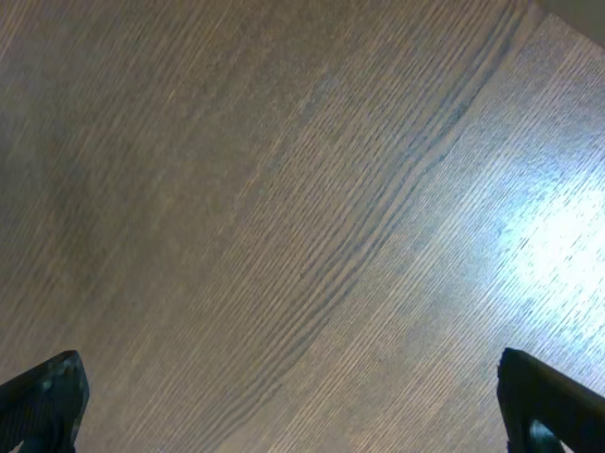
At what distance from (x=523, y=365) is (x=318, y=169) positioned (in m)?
0.196

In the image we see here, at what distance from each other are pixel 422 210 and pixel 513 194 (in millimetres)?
58

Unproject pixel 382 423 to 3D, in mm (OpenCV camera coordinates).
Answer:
(56, 139, 289)

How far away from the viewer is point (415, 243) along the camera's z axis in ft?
0.898

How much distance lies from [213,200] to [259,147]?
46 millimetres

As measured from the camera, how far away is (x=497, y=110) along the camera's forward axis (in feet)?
0.863

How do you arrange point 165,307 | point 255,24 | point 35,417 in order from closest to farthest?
point 35,417
point 255,24
point 165,307

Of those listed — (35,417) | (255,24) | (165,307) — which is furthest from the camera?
(165,307)

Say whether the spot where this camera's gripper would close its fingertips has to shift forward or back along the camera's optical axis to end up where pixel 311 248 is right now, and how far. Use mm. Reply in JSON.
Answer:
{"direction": "forward", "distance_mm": 180}

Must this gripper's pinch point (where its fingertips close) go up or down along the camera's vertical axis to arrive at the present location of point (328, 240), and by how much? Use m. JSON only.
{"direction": "up", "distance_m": 0.025}

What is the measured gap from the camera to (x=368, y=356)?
28.4 centimetres

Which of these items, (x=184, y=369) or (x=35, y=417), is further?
(x=184, y=369)

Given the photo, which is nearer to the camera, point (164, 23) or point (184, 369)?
point (164, 23)

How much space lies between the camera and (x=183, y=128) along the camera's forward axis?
0.872 feet

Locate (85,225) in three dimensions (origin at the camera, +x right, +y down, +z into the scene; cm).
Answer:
(-15.0, 0.0, 27.4)

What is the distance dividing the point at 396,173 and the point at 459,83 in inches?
2.66

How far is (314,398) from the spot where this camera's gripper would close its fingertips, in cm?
21.2

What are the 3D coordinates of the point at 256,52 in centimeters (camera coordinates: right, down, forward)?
(-3.0, -11.2, 26.0)

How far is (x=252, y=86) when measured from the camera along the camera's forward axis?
0.262m

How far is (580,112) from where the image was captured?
263mm

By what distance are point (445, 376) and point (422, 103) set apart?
184 mm

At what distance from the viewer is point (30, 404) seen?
0.073m

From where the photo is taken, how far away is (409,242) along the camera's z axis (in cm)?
27.4

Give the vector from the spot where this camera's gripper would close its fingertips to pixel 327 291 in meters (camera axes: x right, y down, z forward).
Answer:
(0.021, 0.009, 0.183)

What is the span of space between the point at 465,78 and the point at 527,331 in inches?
6.76

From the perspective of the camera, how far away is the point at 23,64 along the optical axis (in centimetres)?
26.2

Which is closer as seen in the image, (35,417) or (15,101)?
(35,417)
